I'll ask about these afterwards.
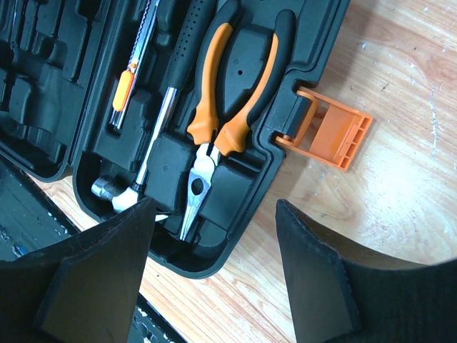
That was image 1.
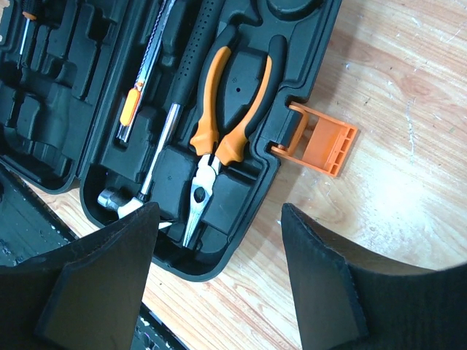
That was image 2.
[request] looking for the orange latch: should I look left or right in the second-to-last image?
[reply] Right.
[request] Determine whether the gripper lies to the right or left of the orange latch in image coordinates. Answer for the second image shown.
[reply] Left.
